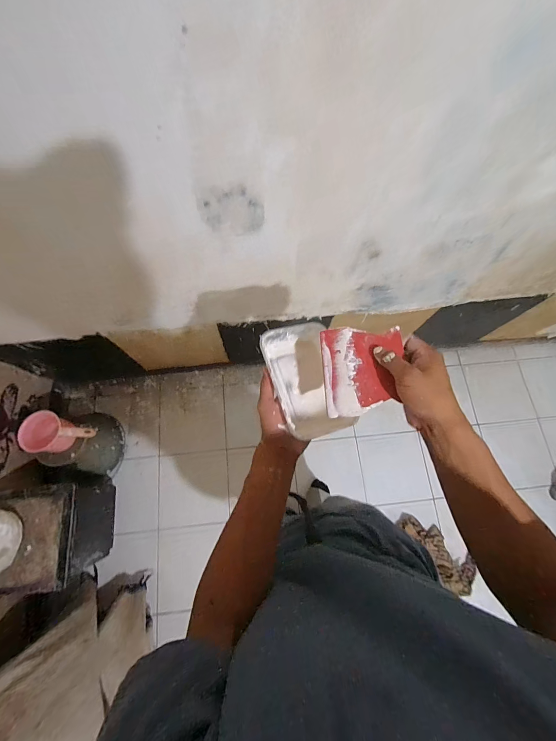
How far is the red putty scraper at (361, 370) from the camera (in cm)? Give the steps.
Edge pixels: (357, 329), (357, 417)
Physical span ≈ 12.1 cm
Span in pixels = 417 - 329 = 88 px
Focal length ≈ 300 px
Depth = focal length × physical span / span in pixels = 300 × 12.1 / 88 = 41.2 cm
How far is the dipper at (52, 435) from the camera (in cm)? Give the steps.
Edge pixels: (31, 414), (90, 438)
Physical span ≈ 22.7 cm
Span in pixels = √((90 - 31)² + (438 - 414)²) = 64 px
Depth = focal length × physical span / span in pixels = 300 × 22.7 / 64 = 106.4 cm
